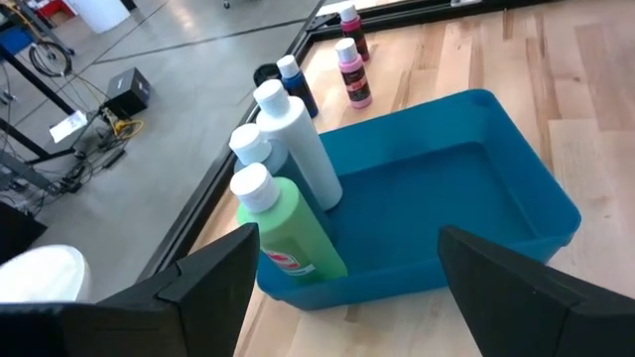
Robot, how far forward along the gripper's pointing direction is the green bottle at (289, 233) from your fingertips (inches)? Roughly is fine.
About 4 in, forward only.
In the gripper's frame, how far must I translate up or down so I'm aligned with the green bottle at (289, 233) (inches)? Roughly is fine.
Move 2 in down.
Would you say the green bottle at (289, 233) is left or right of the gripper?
Pretty sure it's left.
